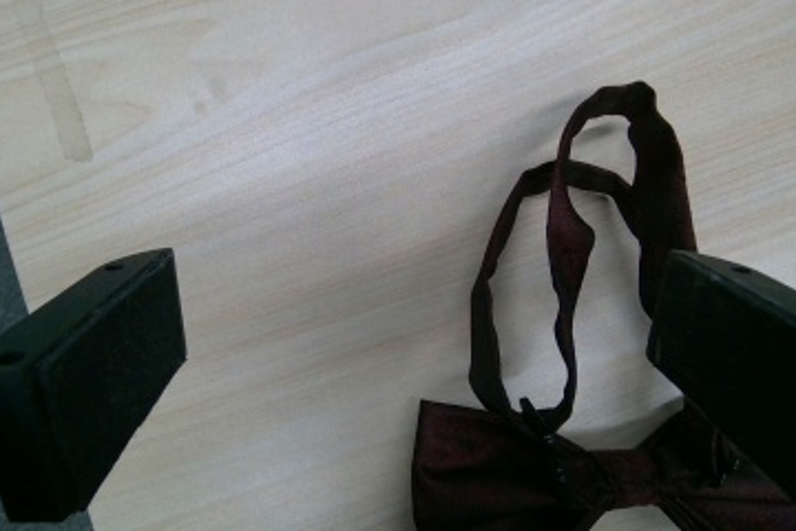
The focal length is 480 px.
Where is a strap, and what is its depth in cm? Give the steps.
Position in the image: (651, 202)
Opposite edges: (474, 386), (673, 135)
Span in the image = √((673 − 474)² + (386 − 135)²) = 320 px
True span ≈ 9.3 cm
Depth = focal length × true span / span in the image = 480 × 9.3 / 320 = 13.9 cm
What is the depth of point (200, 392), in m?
0.155
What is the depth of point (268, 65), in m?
0.162
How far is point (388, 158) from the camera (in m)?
0.159
